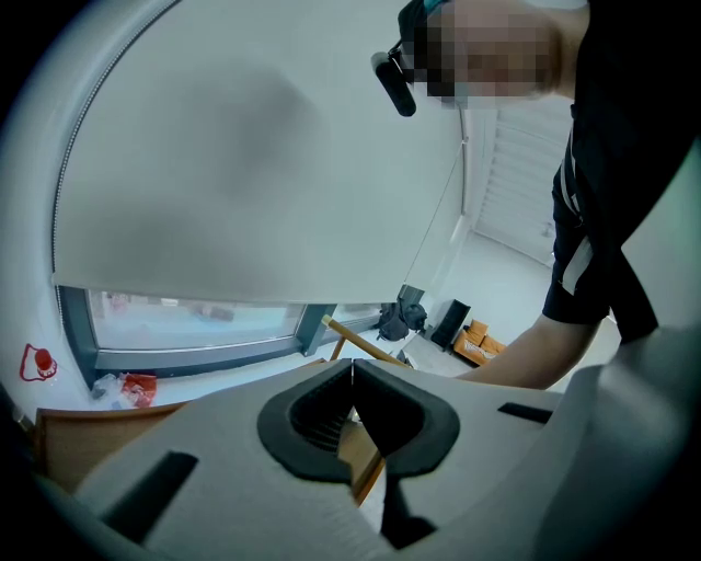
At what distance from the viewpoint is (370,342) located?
1326mm

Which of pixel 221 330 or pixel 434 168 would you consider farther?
pixel 434 168

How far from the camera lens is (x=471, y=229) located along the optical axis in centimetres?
353.0

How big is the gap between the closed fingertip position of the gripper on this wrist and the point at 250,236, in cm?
36.2

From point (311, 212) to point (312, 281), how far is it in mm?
232

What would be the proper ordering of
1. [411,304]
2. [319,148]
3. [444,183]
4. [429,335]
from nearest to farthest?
1. [319,148]
2. [444,183]
3. [411,304]
4. [429,335]

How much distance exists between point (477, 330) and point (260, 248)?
4323 millimetres

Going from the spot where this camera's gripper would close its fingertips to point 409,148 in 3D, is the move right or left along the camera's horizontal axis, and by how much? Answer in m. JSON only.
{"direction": "right", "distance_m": 0.269}

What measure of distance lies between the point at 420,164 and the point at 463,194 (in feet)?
7.453

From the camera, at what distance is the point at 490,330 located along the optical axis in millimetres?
3028

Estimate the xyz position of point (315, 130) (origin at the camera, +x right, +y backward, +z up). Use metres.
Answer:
(-0.089, -0.332, 0.364)

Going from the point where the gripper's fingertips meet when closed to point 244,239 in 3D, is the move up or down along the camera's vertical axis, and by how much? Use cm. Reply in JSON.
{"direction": "up", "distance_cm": 13.6}

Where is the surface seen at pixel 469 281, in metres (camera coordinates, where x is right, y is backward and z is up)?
(2.738, -3.383, -0.118)

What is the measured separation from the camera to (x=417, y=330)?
7.442 ft

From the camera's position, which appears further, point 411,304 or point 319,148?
point 411,304

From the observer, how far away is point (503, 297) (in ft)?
9.806

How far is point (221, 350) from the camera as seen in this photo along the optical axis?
52.2 centimetres

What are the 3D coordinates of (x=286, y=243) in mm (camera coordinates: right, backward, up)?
(-174, -424, 87)

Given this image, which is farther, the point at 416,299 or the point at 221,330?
the point at 416,299

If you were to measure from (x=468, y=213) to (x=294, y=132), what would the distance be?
3.815 m

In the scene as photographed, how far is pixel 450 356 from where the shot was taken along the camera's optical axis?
3.081 meters

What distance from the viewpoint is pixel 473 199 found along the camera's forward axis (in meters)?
2.542

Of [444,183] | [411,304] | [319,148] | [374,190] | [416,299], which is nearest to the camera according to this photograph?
[319,148]

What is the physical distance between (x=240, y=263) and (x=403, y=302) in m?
1.571

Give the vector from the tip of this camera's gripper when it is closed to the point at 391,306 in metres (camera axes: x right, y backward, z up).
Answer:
(0.370, -1.413, -0.232)

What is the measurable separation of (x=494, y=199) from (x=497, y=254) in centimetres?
142.0

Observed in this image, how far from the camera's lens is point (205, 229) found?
26.0cm
